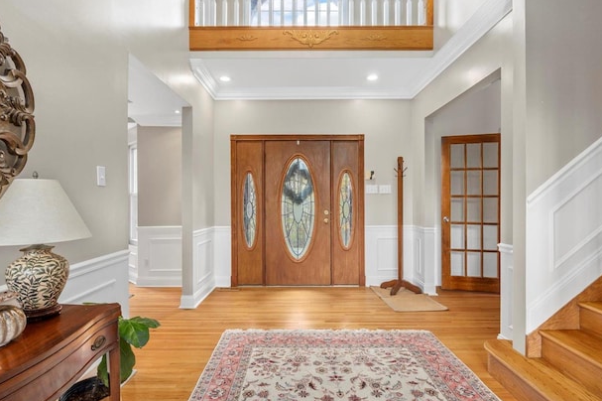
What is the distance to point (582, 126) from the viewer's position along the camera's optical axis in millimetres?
2195

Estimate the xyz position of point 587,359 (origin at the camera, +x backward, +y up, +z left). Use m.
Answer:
(-1.82, -0.84, -1.51)

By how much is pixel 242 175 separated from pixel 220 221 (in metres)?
0.68

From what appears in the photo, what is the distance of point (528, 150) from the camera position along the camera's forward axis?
216 centimetres

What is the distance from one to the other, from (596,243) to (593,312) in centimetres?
43

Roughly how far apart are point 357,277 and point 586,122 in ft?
9.84

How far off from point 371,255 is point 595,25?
3.14 metres

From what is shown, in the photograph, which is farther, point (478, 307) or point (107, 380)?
point (478, 307)

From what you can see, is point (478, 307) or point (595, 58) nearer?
point (595, 58)

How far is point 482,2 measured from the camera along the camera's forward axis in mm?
2699

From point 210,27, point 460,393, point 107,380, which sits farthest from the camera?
point 210,27

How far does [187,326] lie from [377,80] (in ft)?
11.2

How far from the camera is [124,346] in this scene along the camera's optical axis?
1.59m

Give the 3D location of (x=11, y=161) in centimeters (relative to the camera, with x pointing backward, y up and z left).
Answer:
(-137, 16, 117)

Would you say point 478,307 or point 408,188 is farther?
point 408,188

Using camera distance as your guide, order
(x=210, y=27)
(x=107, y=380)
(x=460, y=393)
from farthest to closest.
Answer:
1. (x=210, y=27)
2. (x=460, y=393)
3. (x=107, y=380)

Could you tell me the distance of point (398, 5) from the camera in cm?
360

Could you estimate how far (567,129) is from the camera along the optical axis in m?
2.18

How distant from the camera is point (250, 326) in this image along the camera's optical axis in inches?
123

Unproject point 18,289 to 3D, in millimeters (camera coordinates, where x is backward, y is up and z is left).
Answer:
(-1153, -300, 956)

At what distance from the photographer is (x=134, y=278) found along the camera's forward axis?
4803mm

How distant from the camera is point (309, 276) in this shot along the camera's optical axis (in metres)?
4.56

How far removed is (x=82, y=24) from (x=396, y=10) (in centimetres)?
298
